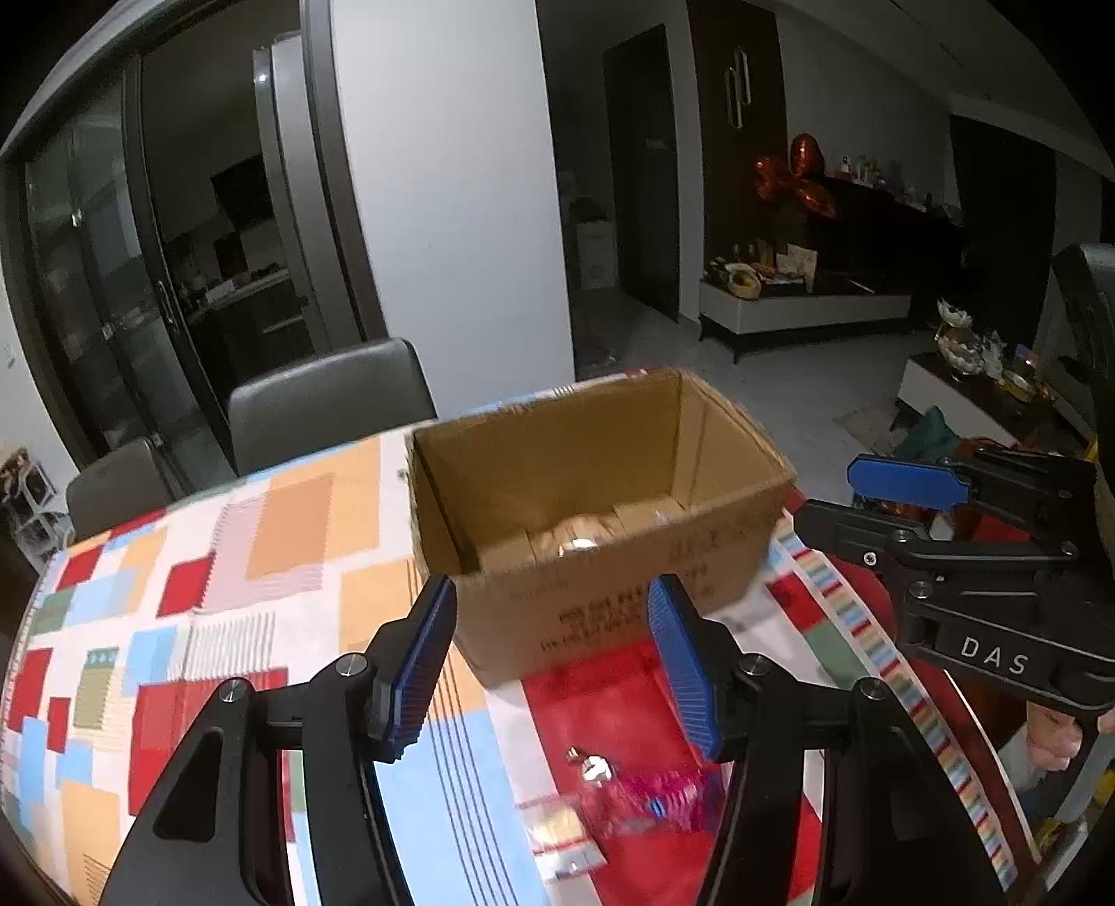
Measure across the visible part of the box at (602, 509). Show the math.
Actual size ≈ 19.9 cm
Edge pixels: (567, 392), (642, 638)
Size in the image = √((642 - 567)² + (638 - 392)²) = 257 px
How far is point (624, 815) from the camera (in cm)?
19.9
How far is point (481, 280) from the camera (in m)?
1.221
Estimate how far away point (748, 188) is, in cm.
189.1
